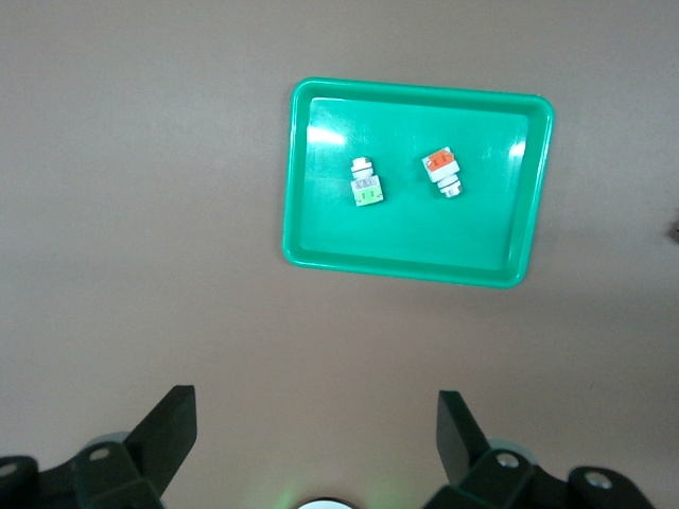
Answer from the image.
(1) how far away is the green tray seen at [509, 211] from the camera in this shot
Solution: 56.8 cm.
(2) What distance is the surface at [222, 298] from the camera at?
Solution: 62.7 cm.
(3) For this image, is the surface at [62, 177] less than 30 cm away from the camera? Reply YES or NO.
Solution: NO.
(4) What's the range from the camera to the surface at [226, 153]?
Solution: 58.1 cm.
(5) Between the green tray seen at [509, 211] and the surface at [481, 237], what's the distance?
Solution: 5.2 cm.
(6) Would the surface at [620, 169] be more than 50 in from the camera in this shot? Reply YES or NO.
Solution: NO.
